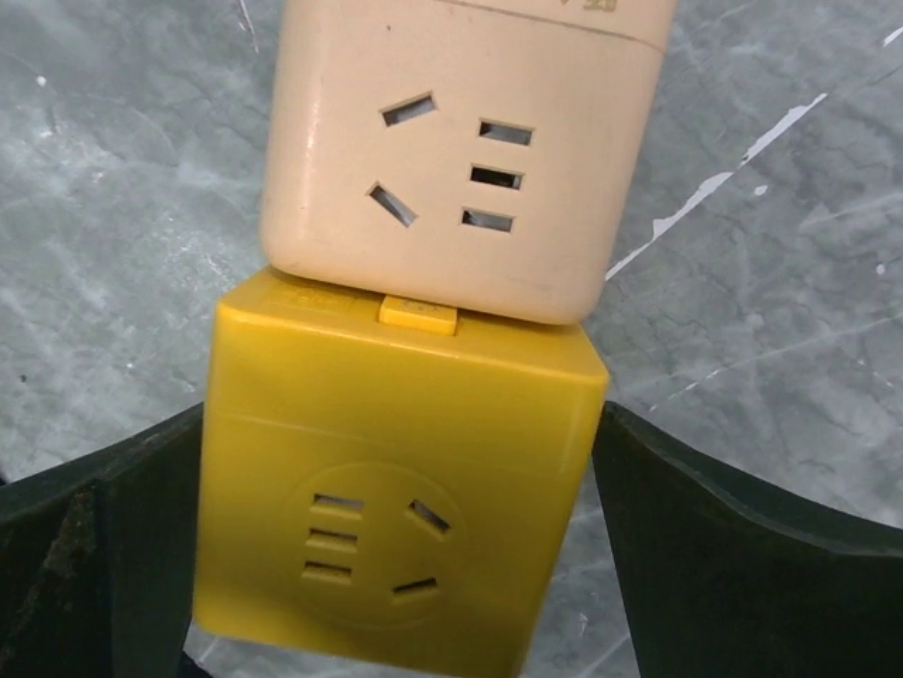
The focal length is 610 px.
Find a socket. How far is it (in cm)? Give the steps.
Pixel: (460, 112)
Edges: (272, 122), (633, 164)
Span in the image = √((633 − 272)² + (164 − 122)²) = 363 px
Real span ≈ 5.5 cm
Distance from the camera = focal length × real span / span in the image = 610 × 5.5 / 363 = 9.2 cm
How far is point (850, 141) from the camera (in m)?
0.144
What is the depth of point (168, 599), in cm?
11.2
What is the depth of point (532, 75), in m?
0.088
